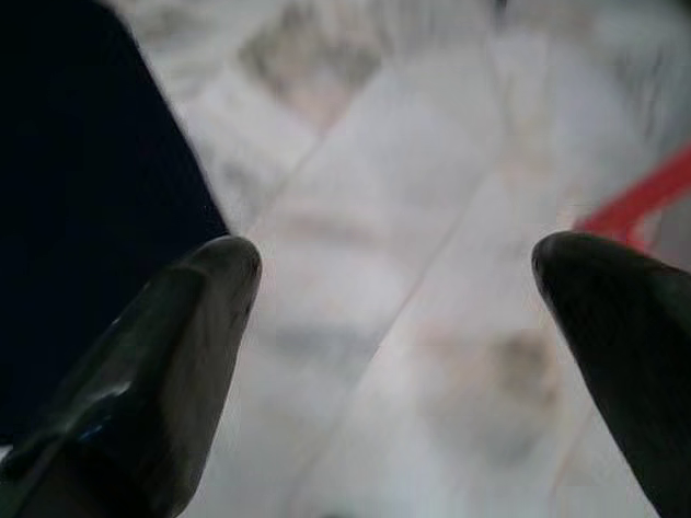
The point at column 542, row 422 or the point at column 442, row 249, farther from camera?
the point at column 442, row 249
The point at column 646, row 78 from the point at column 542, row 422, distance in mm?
approx. 731 millimetres
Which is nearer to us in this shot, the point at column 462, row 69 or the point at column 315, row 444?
the point at column 315, row 444
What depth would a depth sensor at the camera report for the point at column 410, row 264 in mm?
approx. 782 millimetres
